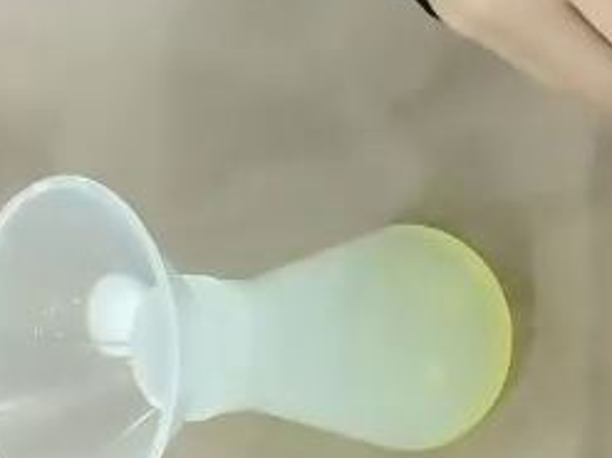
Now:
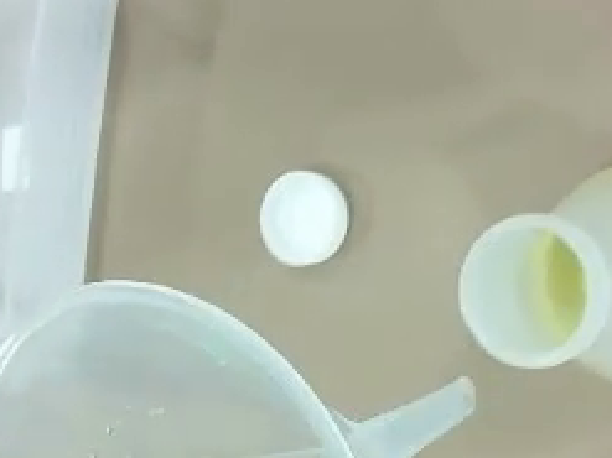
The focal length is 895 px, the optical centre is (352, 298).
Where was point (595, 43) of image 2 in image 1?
[356, 118]
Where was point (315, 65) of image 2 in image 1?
[129, 168]
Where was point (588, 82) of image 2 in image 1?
[351, 157]
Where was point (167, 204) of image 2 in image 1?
hidden
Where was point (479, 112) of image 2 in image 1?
[261, 197]
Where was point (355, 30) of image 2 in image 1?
[159, 132]
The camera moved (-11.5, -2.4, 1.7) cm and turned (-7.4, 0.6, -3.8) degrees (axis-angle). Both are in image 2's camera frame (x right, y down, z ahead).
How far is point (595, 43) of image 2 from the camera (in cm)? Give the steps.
Same point in image 1: (356, 118)
Lens distortion: too large to triangulate
Depth by eye ≈ 41.9 cm
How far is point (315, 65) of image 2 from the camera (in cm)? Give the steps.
Same point in image 1: (129, 168)
Lens distortion: too large to triangulate
Depth by eye ≈ 50.6 cm
